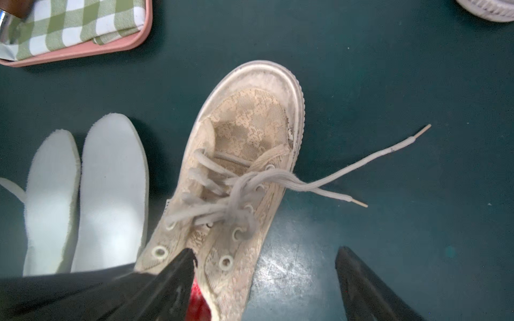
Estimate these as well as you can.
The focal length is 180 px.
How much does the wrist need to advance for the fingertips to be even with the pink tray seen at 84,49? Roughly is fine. 18 cm
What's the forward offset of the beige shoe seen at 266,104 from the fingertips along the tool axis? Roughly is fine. 10 cm
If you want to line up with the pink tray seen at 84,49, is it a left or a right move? left
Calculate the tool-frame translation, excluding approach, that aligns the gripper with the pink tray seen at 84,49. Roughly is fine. left 21 cm; up 10 cm
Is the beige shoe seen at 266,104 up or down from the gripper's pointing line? up
